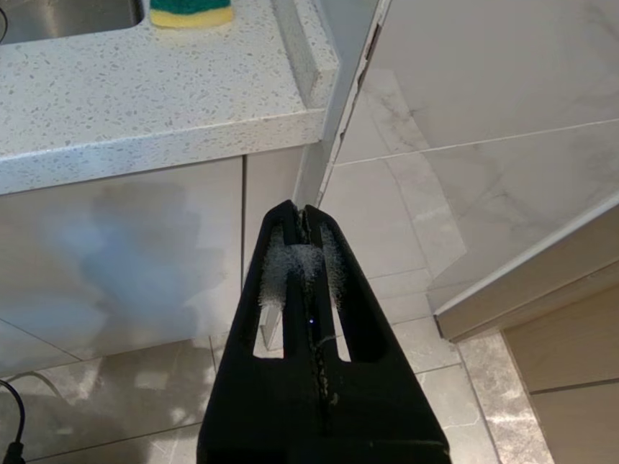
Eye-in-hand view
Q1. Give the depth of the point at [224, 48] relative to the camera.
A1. Roughly 32.1 centimeters from the viewpoint.

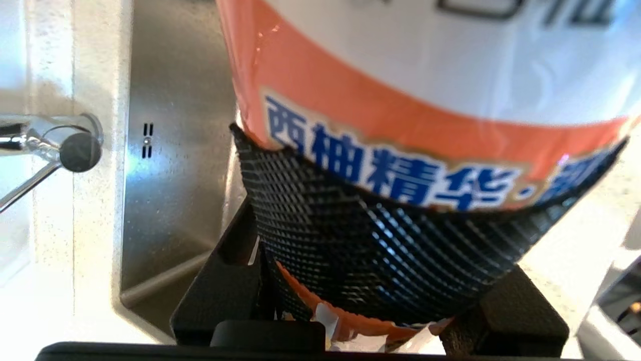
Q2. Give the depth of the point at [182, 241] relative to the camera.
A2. Roughly 55.5 centimeters from the viewpoint.

